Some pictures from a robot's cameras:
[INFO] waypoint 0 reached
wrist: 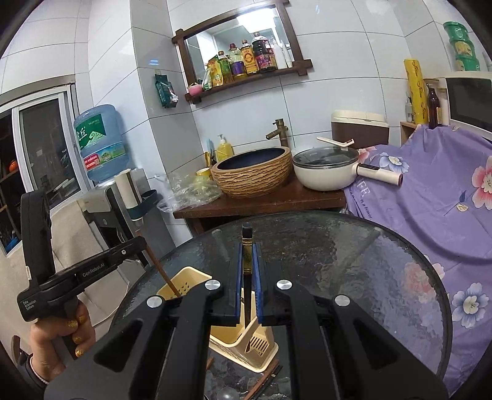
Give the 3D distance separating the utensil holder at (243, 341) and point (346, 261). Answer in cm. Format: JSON {"result_cm": 33}
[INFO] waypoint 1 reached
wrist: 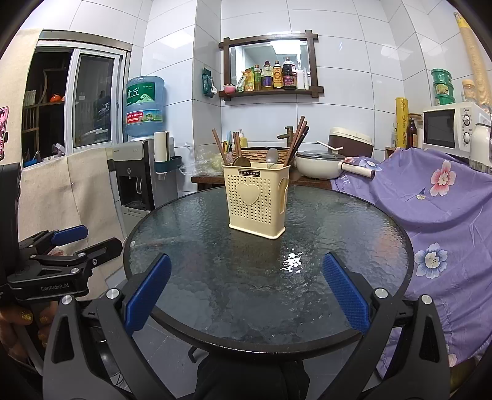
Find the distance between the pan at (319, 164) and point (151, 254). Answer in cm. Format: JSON {"result_cm": 83}
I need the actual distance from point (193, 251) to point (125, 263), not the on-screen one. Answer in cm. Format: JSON {"result_cm": 15}
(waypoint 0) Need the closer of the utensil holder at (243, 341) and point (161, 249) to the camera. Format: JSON {"result": "utensil holder at (243, 341)"}
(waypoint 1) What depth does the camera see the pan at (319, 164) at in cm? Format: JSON {"result_cm": 88}
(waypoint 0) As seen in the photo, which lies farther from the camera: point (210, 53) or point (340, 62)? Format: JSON {"result": "point (210, 53)"}
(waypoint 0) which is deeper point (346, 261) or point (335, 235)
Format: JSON {"result": "point (335, 235)"}
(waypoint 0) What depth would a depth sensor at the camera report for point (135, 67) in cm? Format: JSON {"result_cm": 66}
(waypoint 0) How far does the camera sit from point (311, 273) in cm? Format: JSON {"result_cm": 38}
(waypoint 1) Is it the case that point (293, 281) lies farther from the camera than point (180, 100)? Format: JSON {"result": false}
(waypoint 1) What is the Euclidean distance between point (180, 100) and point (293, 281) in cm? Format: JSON {"result_cm": 119}
